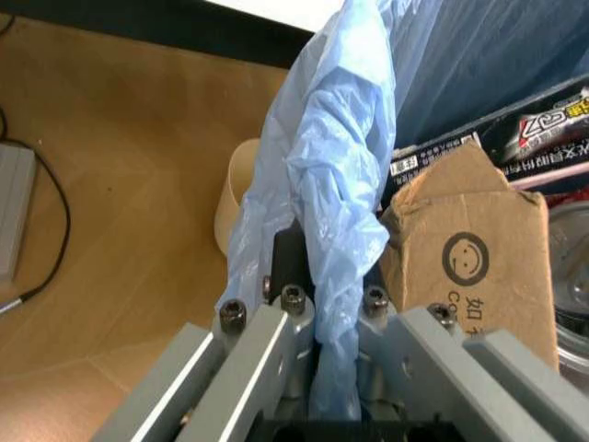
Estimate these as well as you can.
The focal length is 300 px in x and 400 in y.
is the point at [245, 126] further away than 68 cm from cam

Yep

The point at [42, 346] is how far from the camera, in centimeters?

68.6

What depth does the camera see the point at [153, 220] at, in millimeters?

897

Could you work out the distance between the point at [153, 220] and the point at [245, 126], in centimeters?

46.4

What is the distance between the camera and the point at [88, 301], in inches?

29.8

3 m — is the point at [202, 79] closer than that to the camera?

Yep

